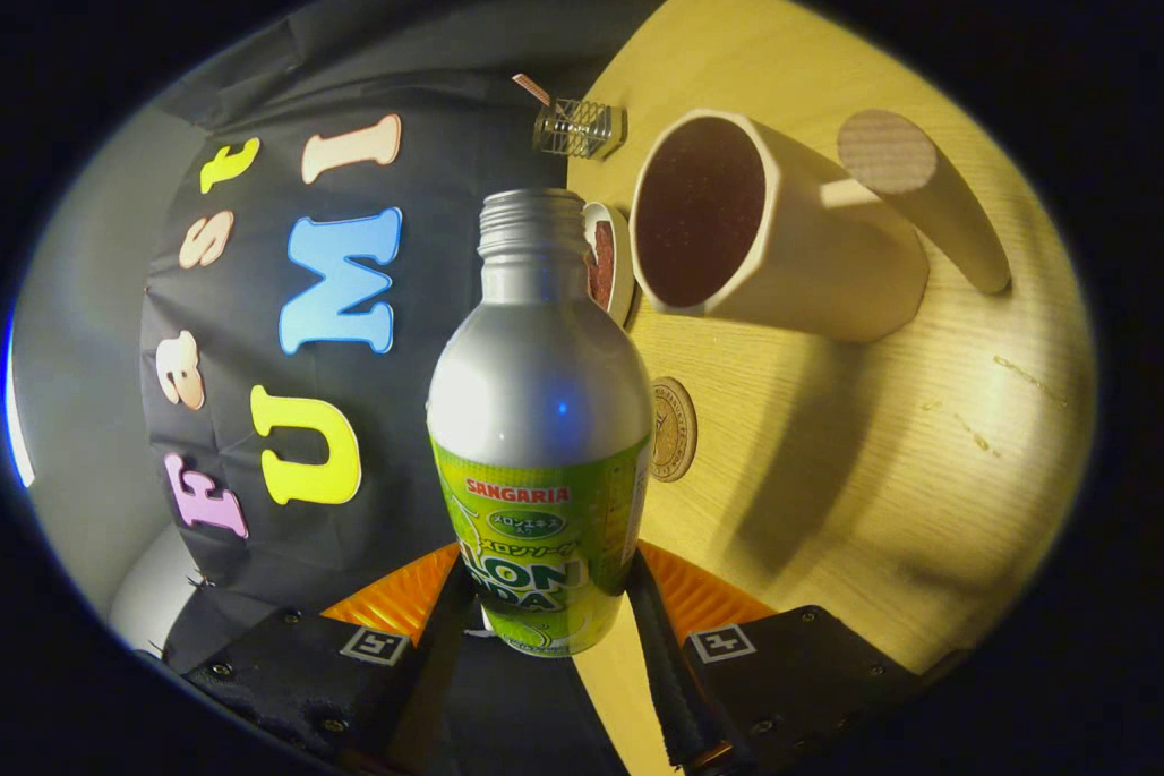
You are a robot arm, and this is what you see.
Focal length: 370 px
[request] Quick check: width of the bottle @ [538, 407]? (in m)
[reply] 0.06 m
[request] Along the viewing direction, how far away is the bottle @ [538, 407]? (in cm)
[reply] 8 cm
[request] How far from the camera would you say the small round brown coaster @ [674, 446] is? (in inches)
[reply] 12 in
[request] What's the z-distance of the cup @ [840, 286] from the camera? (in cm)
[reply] 8 cm
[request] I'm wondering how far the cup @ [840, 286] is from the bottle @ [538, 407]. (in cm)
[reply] 10 cm
